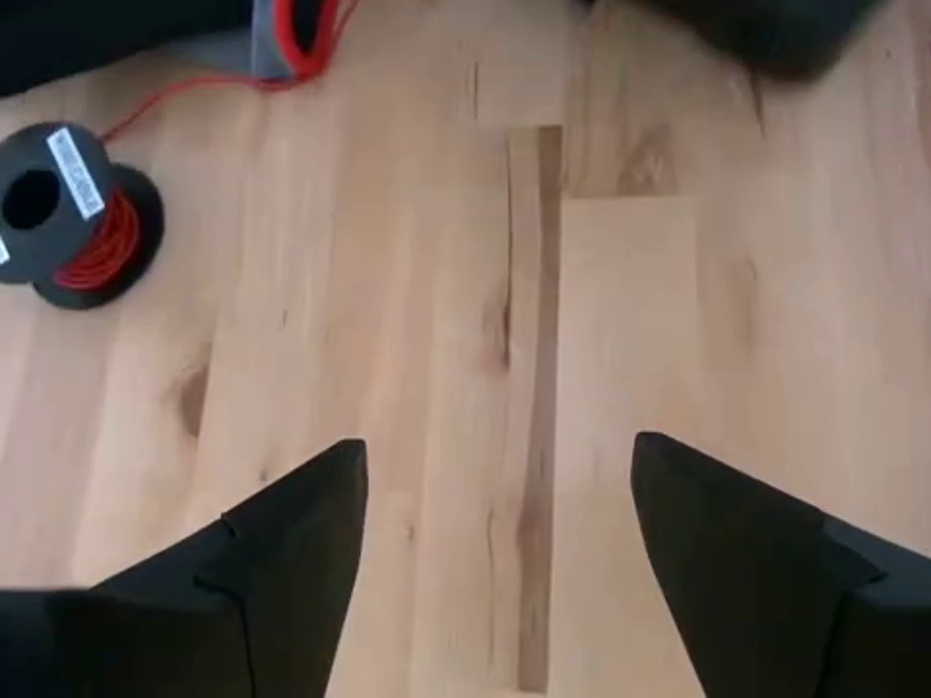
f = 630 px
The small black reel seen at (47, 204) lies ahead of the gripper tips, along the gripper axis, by 15.1cm.
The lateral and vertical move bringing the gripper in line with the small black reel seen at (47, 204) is 16.8cm left and 2.8cm up.
